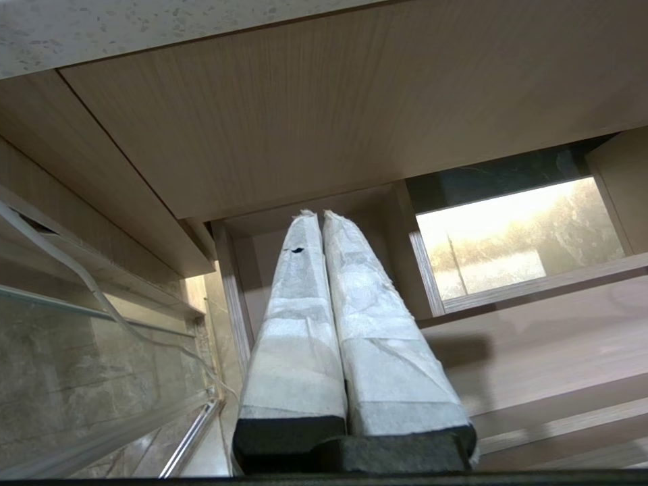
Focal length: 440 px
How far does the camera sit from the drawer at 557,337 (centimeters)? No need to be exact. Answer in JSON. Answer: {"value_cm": 71}
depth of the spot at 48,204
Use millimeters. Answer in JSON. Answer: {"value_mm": 281}
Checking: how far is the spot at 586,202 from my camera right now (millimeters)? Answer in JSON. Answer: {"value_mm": 766}
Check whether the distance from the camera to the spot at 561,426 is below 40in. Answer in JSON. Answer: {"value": true}
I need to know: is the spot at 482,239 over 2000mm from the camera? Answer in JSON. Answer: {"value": false}
